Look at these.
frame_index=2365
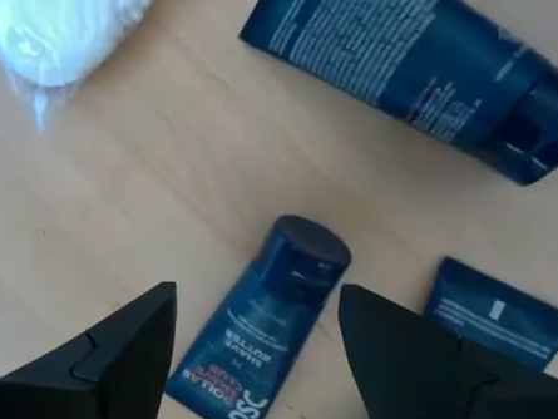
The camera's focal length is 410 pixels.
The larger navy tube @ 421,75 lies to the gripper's right.
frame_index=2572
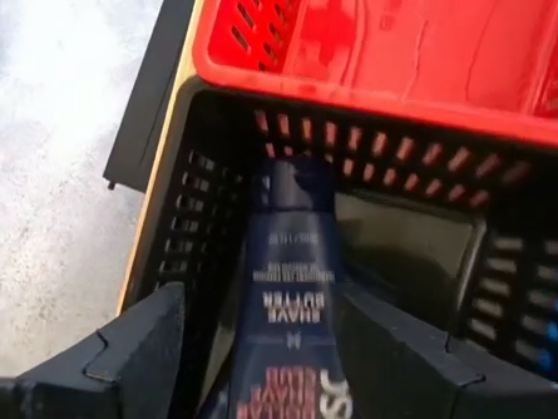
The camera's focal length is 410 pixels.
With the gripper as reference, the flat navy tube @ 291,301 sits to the right.
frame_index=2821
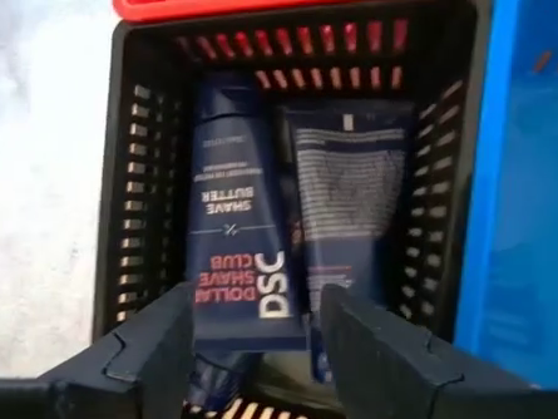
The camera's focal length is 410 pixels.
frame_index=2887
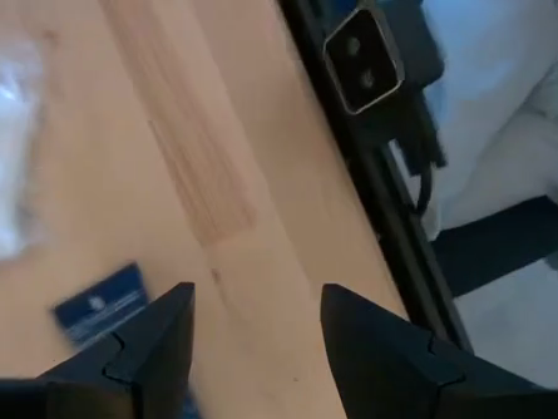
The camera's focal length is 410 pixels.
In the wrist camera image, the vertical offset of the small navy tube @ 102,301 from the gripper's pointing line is 0.044 meters down.
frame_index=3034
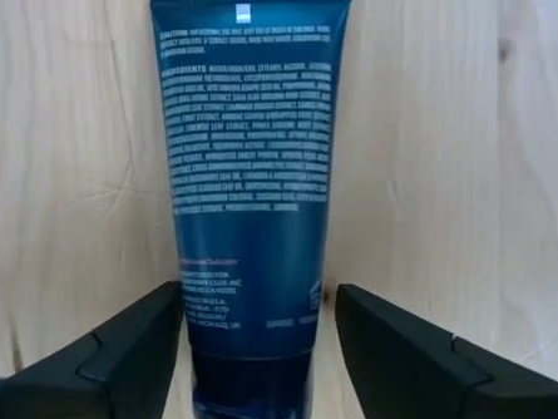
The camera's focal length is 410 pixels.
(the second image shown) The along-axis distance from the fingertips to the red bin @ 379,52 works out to 0.064 meters.
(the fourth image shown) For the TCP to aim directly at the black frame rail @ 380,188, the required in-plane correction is 0.079 meters to the right and 0.000 meters up.
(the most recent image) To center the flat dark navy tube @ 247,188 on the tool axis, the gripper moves 0.004 meters to the left and 0.035 meters up.
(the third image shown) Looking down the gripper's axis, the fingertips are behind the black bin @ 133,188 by 0.048 meters.
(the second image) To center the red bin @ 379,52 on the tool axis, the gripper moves 0.048 meters to the right and 0.066 meters up.
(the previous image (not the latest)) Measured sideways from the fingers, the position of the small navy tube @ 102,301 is 0.067 meters to the left.
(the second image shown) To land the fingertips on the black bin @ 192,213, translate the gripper 0.019 meters to the left, 0.016 meters up and 0.027 meters forward.
